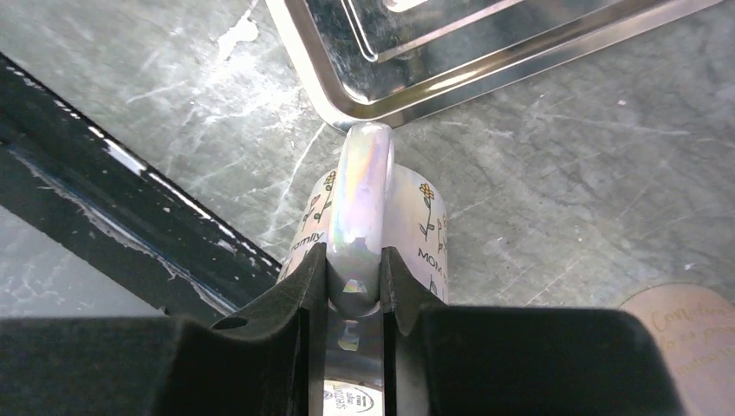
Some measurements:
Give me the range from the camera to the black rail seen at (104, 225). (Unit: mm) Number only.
305
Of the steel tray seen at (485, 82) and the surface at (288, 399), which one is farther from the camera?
steel tray seen at (485, 82)
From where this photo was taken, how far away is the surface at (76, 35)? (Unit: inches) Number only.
10.0
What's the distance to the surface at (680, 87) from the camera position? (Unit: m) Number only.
0.222
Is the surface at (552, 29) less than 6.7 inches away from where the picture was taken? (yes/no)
No
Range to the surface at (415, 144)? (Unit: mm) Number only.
255
